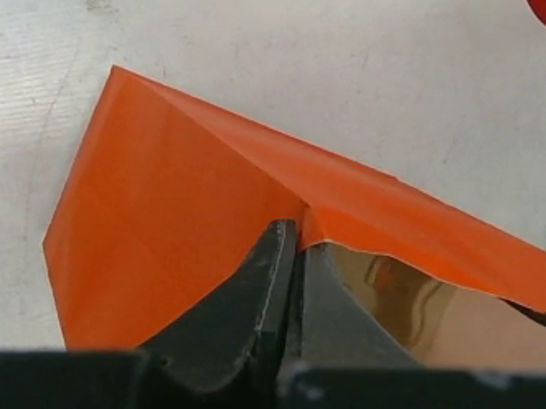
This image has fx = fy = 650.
What's the range from the camera to pixel <325, 294>?
[1] 0.10 metres
[2] 0.03 metres
[3] 0.05 metres
[4] 0.01 metres
Answer: 1
What's the range from the camera to pixel <495, 157>?
[1] 0.51 metres
[2] 0.15 metres
[3] 0.28 metres
Answer: 1
What's the range from the camera to pixel <531, 84>?
[1] 0.52 metres
[2] 0.30 metres
[3] 0.17 metres
[4] 0.90 metres
Answer: 1
